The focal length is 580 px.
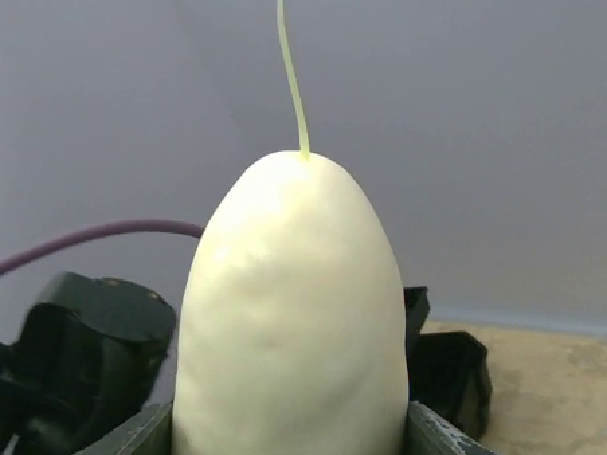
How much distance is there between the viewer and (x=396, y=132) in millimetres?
776

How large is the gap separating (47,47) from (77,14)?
68 mm

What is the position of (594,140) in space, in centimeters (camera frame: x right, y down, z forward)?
(30.1, -9.0, 60.8)

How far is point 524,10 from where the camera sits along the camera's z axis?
1.908 ft

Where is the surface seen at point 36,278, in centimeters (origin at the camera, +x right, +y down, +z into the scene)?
(-36.2, 7.0, 78.4)

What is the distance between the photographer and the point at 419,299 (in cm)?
60.3

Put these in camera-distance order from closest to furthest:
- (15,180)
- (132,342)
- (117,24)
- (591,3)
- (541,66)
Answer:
1. (132,342)
2. (591,3)
3. (541,66)
4. (15,180)
5. (117,24)

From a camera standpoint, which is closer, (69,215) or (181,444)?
(181,444)

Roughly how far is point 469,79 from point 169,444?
24.46 inches

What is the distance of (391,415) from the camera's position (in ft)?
0.410

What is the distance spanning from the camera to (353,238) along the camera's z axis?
4.83 inches

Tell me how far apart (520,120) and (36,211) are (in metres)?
0.623

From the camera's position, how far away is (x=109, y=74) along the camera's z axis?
33.68 inches

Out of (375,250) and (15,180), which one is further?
(15,180)

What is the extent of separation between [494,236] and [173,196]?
1.587 feet

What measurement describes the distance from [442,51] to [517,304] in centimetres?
35.8

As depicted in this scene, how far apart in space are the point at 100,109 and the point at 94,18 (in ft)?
0.423

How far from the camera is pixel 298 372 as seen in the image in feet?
0.368

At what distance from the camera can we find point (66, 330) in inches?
10.44

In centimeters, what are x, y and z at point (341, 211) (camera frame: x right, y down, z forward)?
(0.8, -0.3, 12.4)

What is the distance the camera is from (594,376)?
660 mm

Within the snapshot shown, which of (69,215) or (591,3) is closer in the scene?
(591,3)

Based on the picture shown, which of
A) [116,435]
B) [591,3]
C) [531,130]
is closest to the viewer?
[116,435]
